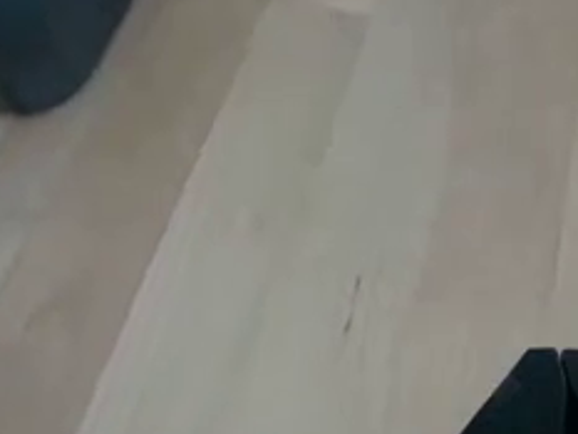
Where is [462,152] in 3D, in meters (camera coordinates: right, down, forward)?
(0.069, -0.026, 0.316)

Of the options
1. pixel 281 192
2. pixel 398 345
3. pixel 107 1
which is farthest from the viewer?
pixel 107 1

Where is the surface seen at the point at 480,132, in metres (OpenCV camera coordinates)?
(0.078, -0.034, 0.321)

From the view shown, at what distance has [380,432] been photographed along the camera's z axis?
25.3 cm

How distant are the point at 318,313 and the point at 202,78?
0.426 feet

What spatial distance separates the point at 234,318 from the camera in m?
0.287

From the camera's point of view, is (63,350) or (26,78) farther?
(26,78)

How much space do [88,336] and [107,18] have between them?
149 millimetres

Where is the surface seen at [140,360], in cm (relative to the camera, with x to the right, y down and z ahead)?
(-4.8, 4.8, 28.2)

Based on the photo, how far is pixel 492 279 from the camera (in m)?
0.279

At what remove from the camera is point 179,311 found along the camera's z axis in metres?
0.292

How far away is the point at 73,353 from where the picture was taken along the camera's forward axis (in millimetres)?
289

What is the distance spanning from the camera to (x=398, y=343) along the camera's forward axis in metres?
0.270

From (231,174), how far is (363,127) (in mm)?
56

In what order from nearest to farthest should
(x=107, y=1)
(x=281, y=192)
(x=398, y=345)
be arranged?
(x=398, y=345), (x=281, y=192), (x=107, y=1)

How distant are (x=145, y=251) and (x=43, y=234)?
0.131 feet

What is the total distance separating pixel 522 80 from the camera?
0.334m

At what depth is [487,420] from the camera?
3.09 inches

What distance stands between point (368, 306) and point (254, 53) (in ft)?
0.456

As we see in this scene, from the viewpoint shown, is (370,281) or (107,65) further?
(107,65)

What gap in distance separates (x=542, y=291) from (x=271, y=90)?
0.478 feet

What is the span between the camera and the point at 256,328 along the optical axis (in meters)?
0.283

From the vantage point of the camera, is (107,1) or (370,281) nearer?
(370,281)
